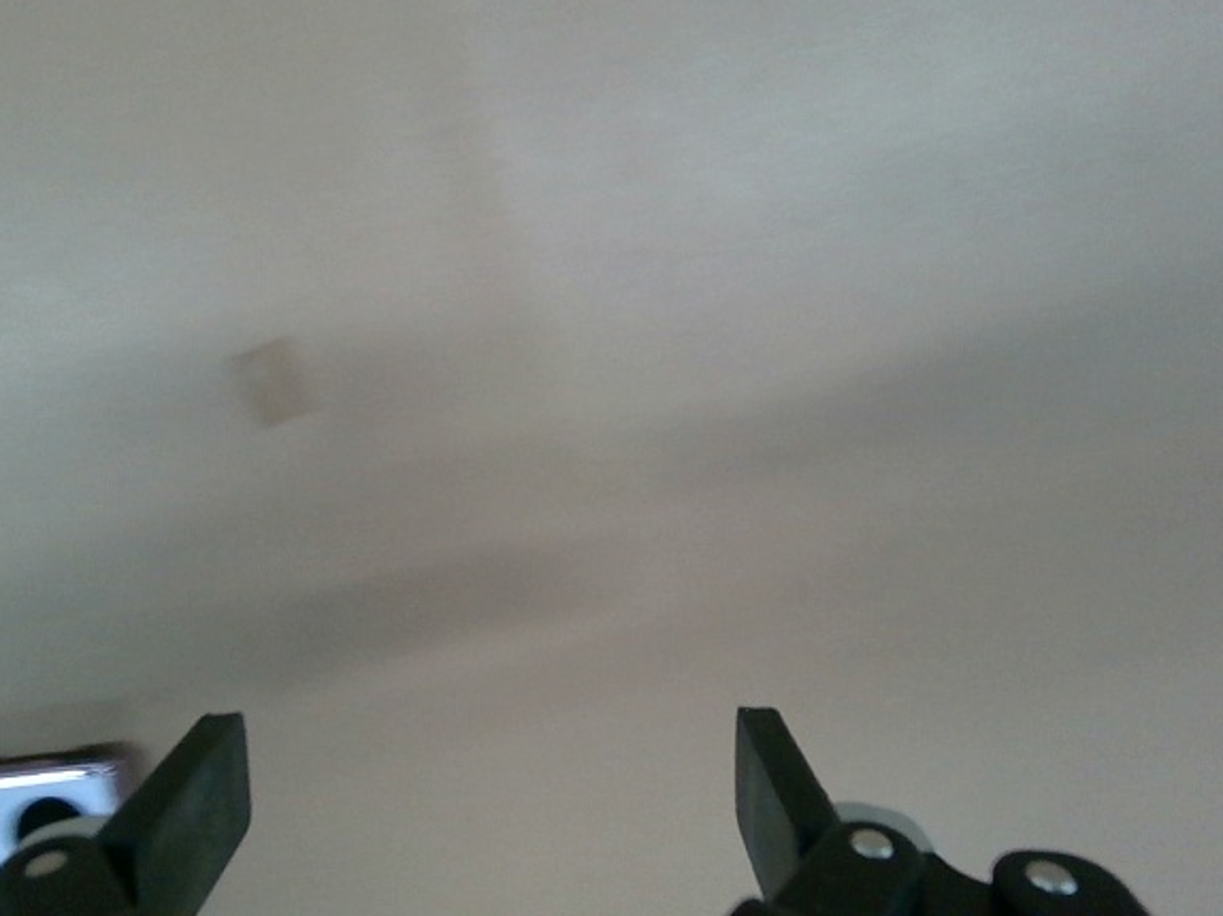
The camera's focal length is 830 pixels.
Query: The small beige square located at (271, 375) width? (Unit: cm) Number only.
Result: 2.4
